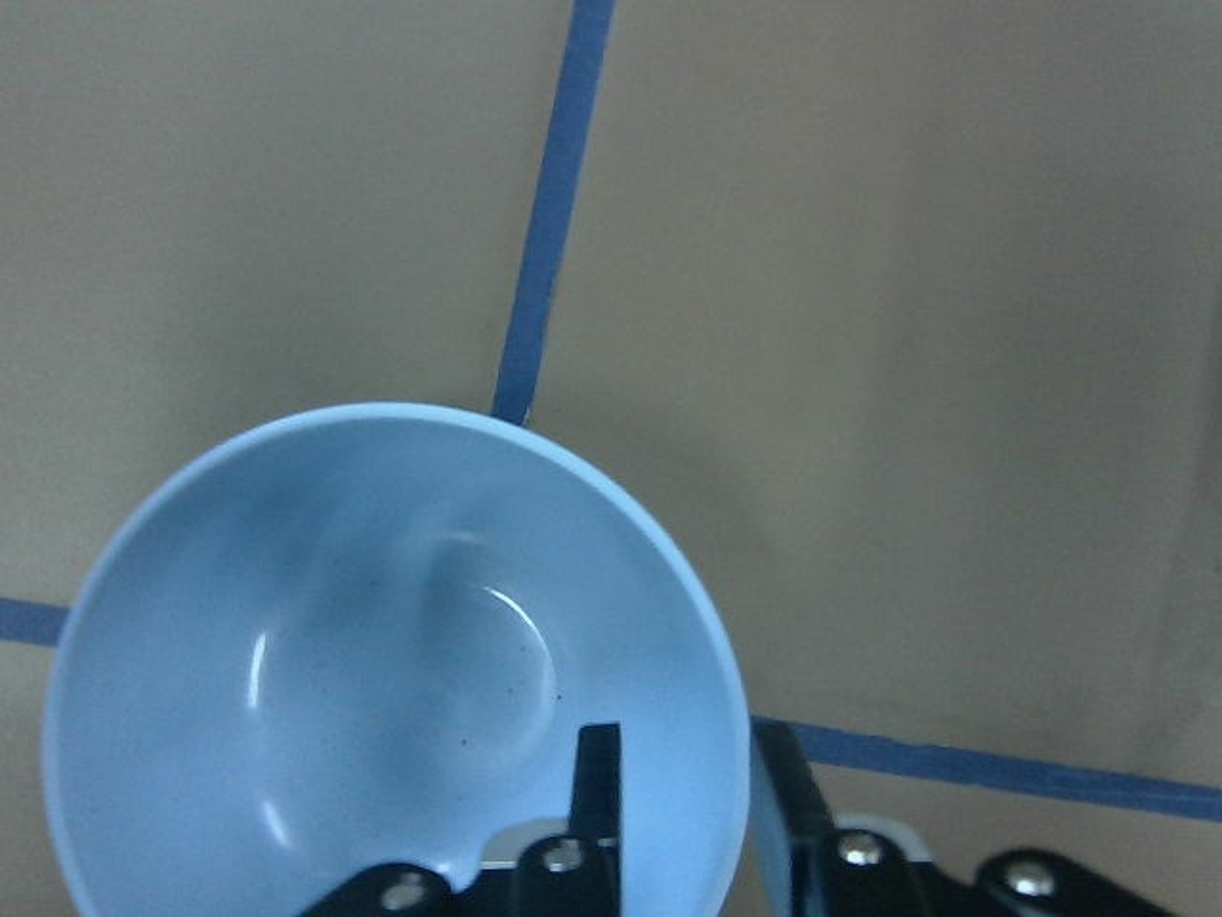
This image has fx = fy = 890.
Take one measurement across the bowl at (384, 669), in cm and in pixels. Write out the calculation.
True span ~ 12.7 cm
Edge pixels: (54, 660), (734, 660)
Span in the image = 734 - 54 = 680 px
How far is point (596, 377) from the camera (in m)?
0.23
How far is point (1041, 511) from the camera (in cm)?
24.6
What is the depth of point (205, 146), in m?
0.21
